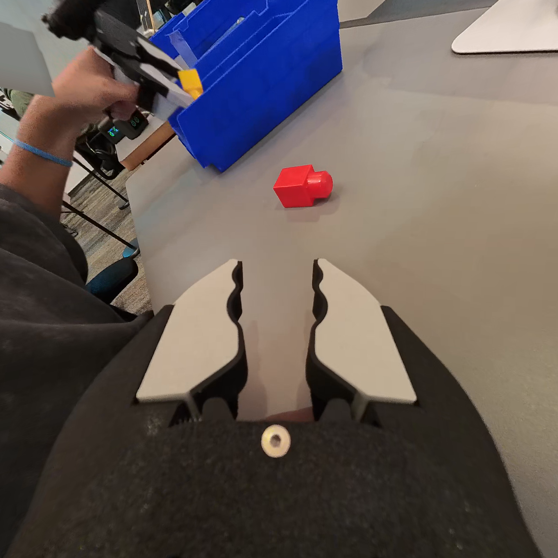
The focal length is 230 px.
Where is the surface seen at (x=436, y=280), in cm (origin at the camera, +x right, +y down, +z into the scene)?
(11.5, 0.1, 17.0)

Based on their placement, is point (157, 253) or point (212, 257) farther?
point (157, 253)

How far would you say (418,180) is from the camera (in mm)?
219

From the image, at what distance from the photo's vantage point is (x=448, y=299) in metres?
0.16

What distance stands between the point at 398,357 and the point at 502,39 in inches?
15.57

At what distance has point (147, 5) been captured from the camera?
147.6cm

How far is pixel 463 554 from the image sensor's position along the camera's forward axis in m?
0.04

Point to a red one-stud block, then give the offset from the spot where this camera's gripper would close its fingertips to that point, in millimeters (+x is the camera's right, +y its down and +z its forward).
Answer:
[301,185], offset (24, -87, 99)

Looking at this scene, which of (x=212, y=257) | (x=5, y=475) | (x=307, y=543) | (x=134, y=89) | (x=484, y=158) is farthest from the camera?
(x=134, y=89)

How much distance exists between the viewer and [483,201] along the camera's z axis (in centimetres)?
18.4

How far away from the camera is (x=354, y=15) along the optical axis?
0.48m

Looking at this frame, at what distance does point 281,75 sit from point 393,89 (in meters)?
0.16

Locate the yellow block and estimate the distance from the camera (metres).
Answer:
(189, 78), 0.396 metres

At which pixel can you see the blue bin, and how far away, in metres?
[260,90], 0.348 metres

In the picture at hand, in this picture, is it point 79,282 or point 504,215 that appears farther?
point 79,282

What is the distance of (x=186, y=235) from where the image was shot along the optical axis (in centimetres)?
35.7

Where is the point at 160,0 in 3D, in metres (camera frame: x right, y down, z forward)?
(-1.297, -3.047, 2.558)

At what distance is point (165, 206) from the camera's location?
1.452 feet

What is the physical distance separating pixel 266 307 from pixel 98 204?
392.0 cm

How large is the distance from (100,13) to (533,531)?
2.040 ft
